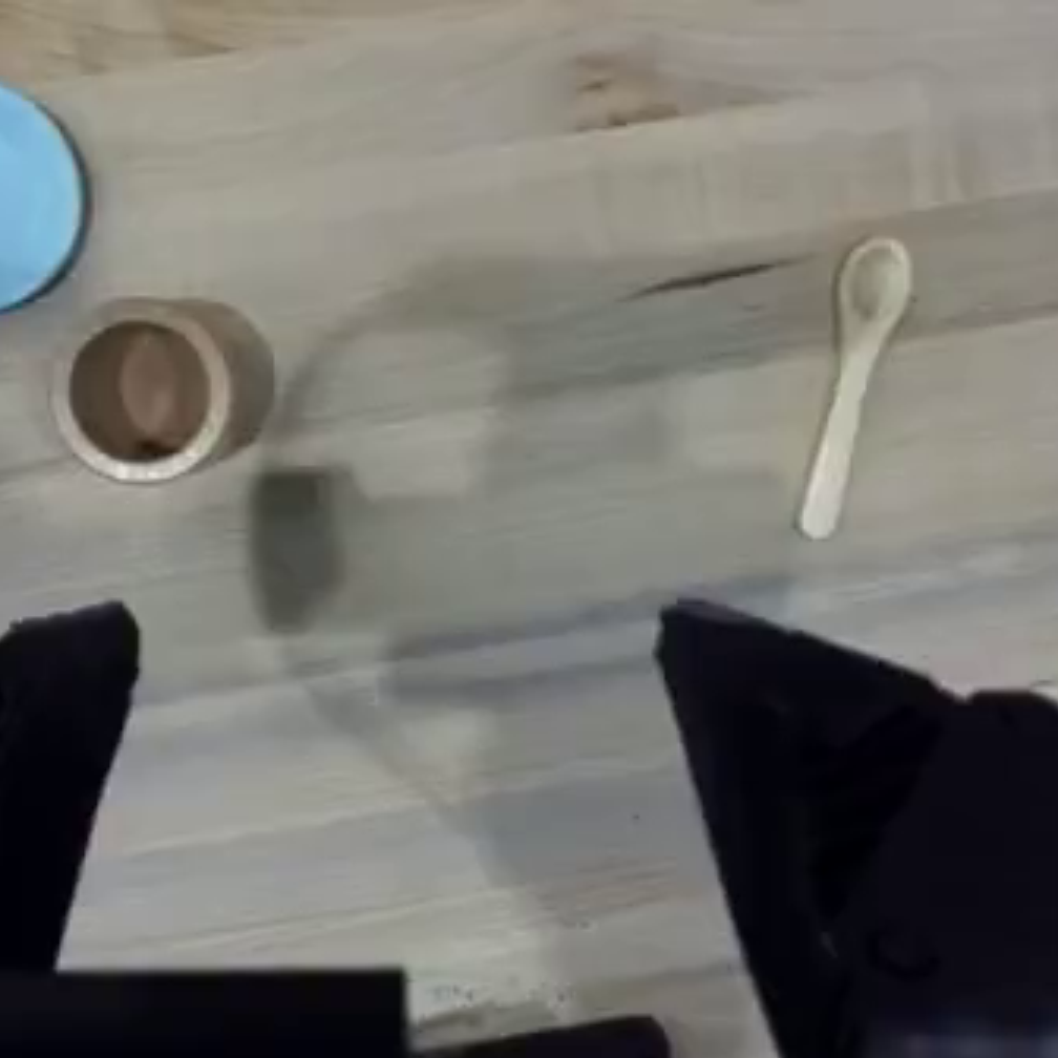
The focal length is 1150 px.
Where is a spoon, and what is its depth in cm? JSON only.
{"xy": [873, 278], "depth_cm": 41.8}
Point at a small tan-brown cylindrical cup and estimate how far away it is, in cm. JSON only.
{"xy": [168, 373], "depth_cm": 38.0}
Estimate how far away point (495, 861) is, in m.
0.442
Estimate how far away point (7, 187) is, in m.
0.402
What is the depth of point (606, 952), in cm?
44.8
